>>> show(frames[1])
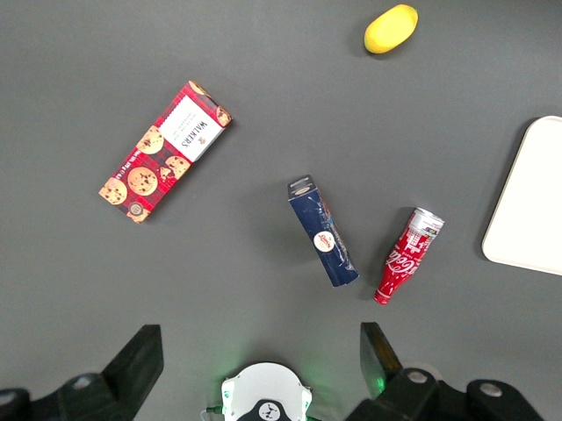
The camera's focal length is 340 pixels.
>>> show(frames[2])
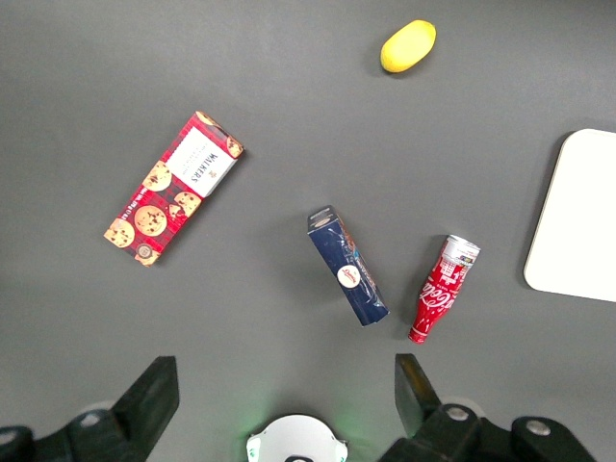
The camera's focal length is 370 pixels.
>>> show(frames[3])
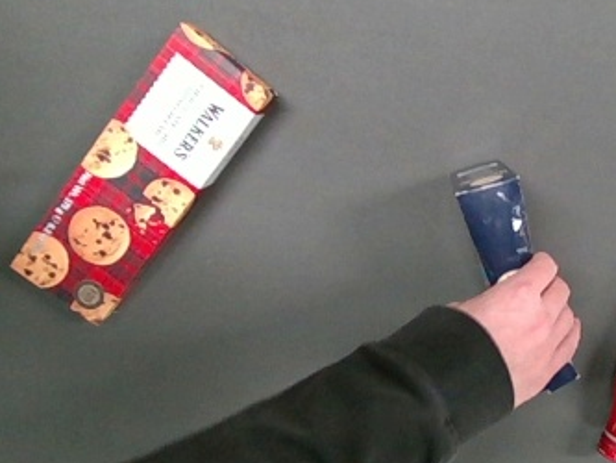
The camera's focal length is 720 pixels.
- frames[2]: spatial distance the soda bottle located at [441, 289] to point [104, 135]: 520mm.
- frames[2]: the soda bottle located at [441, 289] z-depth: 534mm.
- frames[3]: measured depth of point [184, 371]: 630mm.
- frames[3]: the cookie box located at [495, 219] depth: 520mm.
